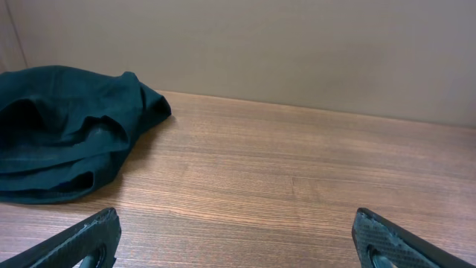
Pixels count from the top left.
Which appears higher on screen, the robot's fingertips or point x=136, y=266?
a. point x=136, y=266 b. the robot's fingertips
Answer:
b.
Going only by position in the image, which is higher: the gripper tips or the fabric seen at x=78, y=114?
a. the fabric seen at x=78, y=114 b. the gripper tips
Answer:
a.
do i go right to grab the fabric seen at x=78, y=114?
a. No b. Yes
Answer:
a.
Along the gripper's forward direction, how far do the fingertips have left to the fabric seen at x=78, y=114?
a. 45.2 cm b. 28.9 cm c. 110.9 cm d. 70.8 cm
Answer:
b.
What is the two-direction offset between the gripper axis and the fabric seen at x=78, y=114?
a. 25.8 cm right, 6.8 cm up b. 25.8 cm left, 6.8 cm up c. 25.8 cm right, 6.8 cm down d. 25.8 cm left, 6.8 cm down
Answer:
d.
